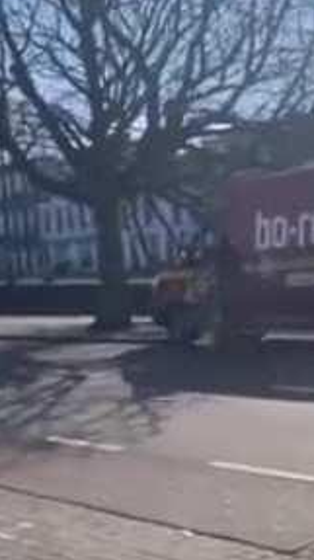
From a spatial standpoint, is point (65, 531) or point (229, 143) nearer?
point (65, 531)

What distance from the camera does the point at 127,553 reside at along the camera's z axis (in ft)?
20.1

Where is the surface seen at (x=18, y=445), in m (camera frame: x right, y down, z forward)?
(-1.41, 1.69, 10.30)

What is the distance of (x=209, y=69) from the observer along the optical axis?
26.6 meters

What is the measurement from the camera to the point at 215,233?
774 inches

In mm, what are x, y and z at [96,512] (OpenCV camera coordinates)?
(-434, 1673, 7263)

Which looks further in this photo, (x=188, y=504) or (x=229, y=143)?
(x=229, y=143)

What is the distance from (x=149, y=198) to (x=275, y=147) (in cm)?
444

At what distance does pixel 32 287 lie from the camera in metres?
34.0

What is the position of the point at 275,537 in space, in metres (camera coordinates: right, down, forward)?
(0.74, 1.60, 6.28)

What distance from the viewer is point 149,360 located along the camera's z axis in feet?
58.5

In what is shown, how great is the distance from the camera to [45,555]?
6.22m

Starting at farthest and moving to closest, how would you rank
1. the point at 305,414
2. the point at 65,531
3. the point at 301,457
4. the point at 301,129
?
the point at 301,129 → the point at 305,414 → the point at 301,457 → the point at 65,531

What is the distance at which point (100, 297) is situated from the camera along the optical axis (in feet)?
87.0

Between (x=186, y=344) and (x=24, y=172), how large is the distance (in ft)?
31.8

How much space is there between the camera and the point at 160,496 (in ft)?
25.0

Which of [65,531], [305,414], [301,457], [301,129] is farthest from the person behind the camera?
[301,129]

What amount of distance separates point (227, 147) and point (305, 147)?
8.00 feet

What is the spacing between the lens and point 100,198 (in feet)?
88.7

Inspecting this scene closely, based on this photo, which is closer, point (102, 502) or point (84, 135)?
point (102, 502)

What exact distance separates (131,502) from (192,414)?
158 inches

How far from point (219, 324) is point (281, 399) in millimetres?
6723

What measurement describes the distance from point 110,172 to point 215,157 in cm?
309
